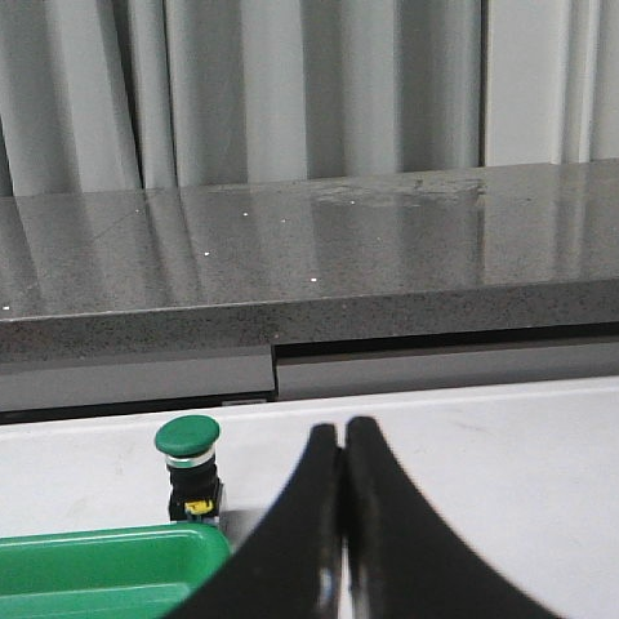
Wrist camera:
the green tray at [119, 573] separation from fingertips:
12.4 in
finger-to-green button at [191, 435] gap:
11.1 in
